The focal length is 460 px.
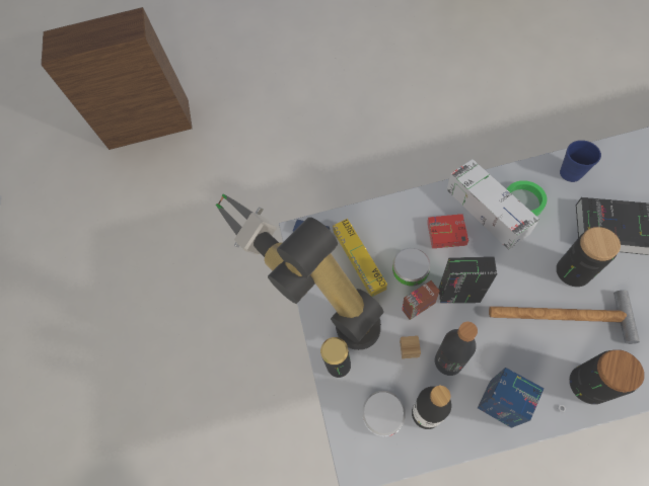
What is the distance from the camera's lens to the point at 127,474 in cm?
151.8

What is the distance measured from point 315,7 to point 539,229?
193.3 centimetres

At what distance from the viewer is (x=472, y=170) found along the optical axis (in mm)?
1113

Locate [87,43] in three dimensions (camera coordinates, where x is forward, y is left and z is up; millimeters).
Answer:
(1745, 889, 752)

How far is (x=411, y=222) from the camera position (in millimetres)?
1148

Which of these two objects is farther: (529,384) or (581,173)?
(581,173)

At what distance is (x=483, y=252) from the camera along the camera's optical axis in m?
1.09

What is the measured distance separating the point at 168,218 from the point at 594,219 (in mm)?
1560

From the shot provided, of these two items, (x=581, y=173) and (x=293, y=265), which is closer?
(x=293, y=265)

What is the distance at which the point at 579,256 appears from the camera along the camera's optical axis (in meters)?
0.94

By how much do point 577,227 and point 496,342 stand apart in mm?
355

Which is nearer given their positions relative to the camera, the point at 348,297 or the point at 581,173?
the point at 348,297

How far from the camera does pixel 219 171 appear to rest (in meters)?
2.05

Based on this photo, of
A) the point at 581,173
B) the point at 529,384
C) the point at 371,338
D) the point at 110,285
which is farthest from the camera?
the point at 110,285

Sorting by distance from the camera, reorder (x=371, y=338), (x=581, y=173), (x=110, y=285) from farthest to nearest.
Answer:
1. (x=110, y=285)
2. (x=581, y=173)
3. (x=371, y=338)

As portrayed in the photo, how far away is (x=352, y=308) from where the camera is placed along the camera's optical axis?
2.968 ft

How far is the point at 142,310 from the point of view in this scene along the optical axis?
5.838ft

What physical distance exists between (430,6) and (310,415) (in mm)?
2083

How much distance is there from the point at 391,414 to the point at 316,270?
1.094 ft

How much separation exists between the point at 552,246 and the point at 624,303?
18.7cm

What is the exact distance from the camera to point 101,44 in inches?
68.30

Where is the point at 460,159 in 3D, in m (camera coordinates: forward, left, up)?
(1.956, -0.574, 0.352)

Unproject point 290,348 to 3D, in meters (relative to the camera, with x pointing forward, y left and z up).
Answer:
(1.657, 0.121, -0.378)
